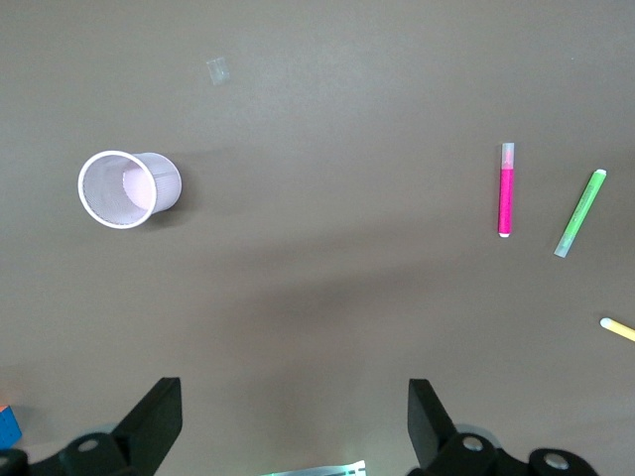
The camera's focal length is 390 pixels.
Distance of pixel (267, 51) from the lens? ~49.5 cm
How far would I have to move to get from pixel (597, 402) to the pink cup at (130, 188) in a straight line? ~79.4 cm
distance from camera to the pink cup at (130, 188)? ~52.0 cm
Which one's nearer, pixel (594, 93) or pixel (95, 366)? Pixel (594, 93)
